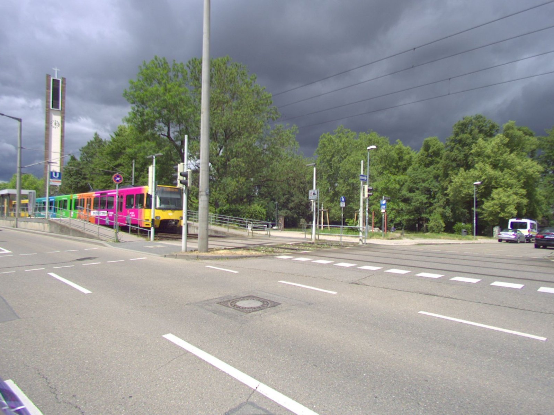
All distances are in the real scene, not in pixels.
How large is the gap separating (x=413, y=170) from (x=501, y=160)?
49.2ft

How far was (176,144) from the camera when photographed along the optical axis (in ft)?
107

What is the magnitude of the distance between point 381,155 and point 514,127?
24926 mm

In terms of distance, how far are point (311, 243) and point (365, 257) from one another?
21.1 ft

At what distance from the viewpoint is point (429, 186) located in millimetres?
57884

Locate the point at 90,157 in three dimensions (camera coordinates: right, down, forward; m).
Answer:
(-27.50, -7.25, 50.01)

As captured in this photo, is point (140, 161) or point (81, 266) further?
point (140, 161)

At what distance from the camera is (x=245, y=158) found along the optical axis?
127 ft

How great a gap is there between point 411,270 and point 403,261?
1.76 m

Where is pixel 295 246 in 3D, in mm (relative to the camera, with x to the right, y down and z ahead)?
(839, 1734, 15798)

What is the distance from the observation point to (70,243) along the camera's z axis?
16.2 meters

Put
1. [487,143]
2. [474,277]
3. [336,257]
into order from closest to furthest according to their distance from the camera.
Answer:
[474,277]
[336,257]
[487,143]

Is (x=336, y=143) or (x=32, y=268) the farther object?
(x=336, y=143)

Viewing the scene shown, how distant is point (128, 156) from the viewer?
4326 centimetres

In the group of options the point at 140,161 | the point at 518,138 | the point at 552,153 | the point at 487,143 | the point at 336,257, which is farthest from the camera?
the point at 552,153

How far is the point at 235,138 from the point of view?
117ft

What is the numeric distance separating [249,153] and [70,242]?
64.3 ft

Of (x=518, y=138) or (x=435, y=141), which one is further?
(x=435, y=141)

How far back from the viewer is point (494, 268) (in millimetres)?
9370

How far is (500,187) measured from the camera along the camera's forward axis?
150ft

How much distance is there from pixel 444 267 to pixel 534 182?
157 feet

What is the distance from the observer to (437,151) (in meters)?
64.2

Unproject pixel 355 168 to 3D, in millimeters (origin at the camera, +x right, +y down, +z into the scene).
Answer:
(14635, -7173, 65720)
